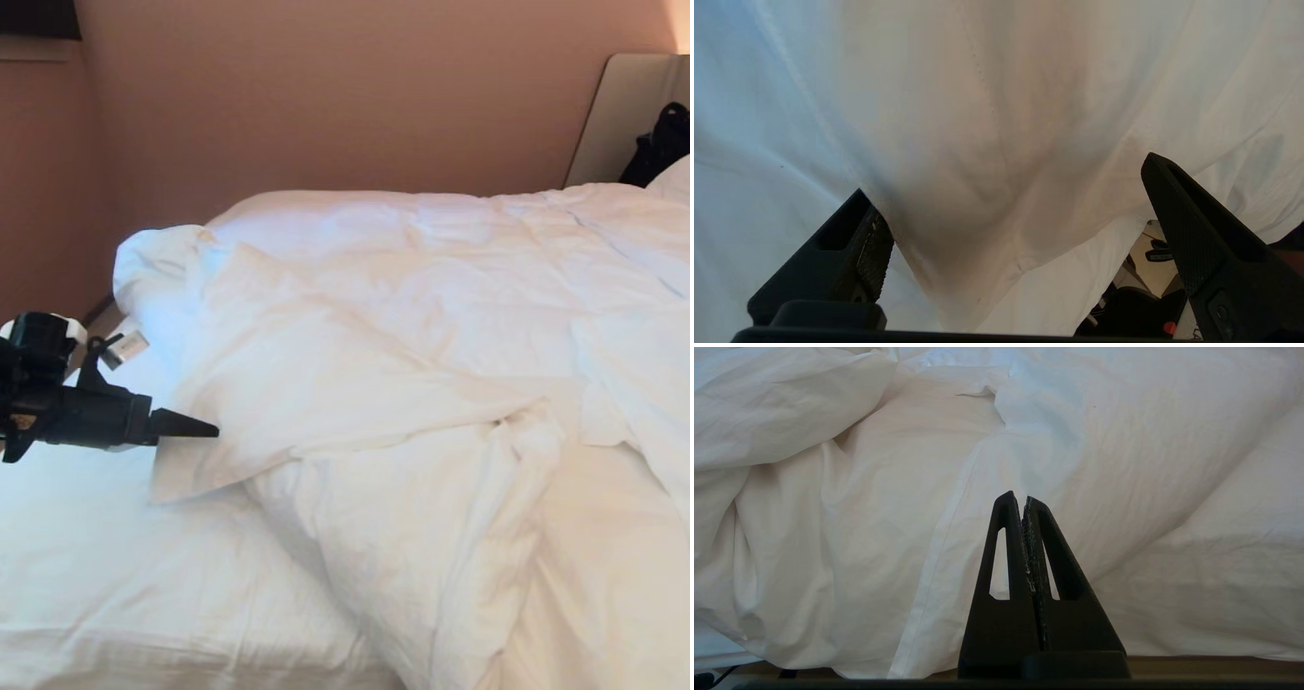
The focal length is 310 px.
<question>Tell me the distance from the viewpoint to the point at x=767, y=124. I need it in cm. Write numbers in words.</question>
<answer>Thirteen centimetres.</answer>
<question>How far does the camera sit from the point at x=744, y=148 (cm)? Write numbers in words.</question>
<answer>Thirteen centimetres.</answer>
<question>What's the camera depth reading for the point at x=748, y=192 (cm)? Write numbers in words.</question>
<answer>Thirteen centimetres.</answer>
